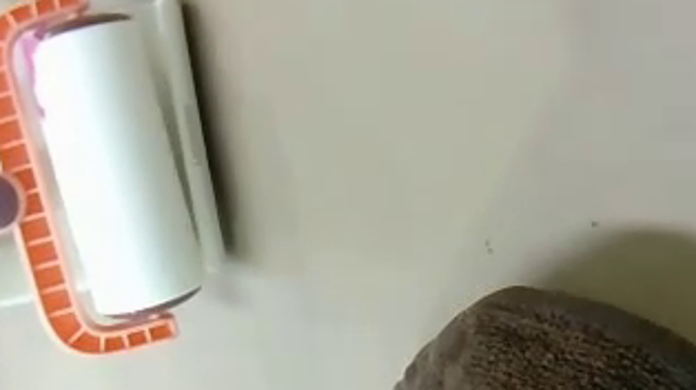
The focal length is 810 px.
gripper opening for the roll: 4.0 centimeters
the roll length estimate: 9.9 centimeters
